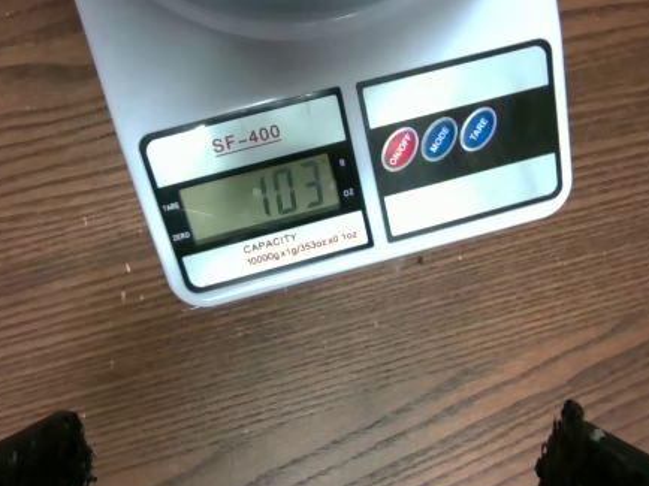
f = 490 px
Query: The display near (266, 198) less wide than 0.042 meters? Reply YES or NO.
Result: YES
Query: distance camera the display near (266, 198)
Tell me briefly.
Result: I'd estimate 0.166 meters.
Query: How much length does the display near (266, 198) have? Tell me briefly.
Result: Maybe 0.051 meters.
